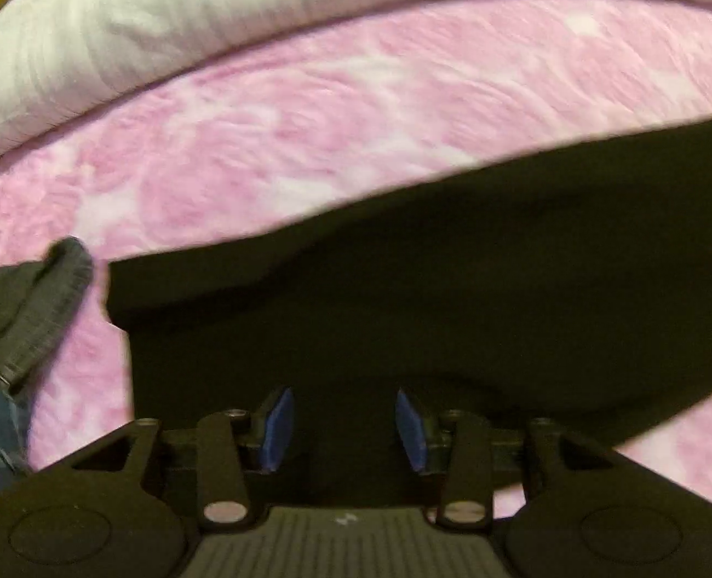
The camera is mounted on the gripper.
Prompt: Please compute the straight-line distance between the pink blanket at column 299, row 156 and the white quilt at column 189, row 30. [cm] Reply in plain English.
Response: 20.1 cm or so.

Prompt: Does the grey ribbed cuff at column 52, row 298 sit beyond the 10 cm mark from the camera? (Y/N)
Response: Y

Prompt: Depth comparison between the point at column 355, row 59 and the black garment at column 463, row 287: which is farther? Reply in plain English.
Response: Farther: the point at column 355, row 59

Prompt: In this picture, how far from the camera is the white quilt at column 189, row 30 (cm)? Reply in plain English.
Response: 32.9 cm or so.

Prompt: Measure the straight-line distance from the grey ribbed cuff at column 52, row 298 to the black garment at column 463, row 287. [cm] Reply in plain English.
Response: That's roughly 31.5 cm.

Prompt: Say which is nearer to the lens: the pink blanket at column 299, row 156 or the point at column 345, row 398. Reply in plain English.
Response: The point at column 345, row 398 is closest.

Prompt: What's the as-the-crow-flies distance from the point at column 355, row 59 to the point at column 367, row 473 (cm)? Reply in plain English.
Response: They're about 35.1 cm apart.

